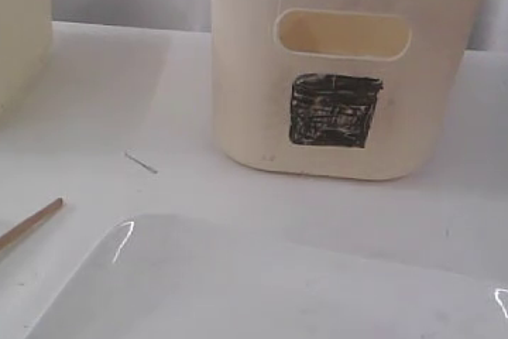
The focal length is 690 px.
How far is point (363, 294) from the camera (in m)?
0.358
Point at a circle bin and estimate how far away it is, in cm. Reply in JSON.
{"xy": [311, 109], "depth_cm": 41.5}
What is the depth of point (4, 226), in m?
0.408
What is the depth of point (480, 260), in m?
0.388
